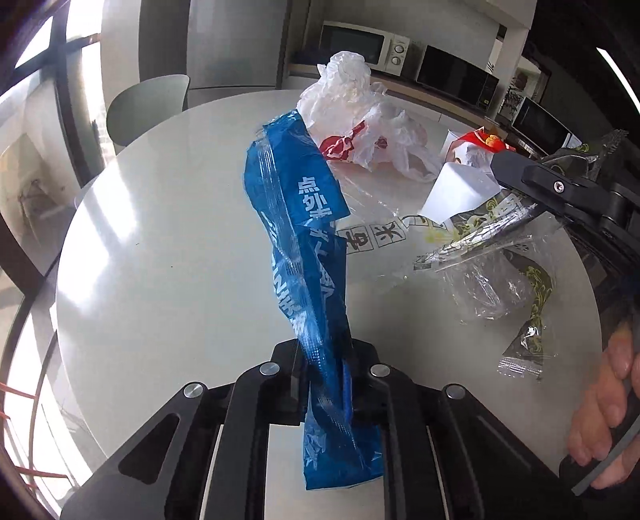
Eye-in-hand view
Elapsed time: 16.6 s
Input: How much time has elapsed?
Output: 16.6 s
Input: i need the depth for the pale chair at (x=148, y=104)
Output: 59.6 centimetres
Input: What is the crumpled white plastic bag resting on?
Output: The crumpled white plastic bag is resting on the round table.
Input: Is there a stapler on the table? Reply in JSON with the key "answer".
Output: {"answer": "no"}
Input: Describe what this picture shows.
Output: A black gripper holds a long blue plastic wrapper over a round white table with other used packaging on it, with microwaves in the background and a hand at the right edge.
